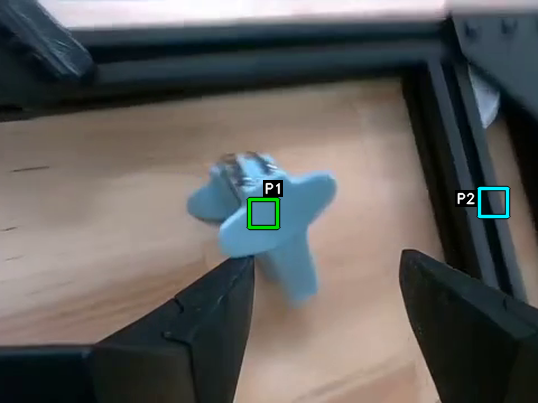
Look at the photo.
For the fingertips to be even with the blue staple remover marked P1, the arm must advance 9 millimetres.
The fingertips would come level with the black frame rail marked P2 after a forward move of 42 millimetres.
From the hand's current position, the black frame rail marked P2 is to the right.
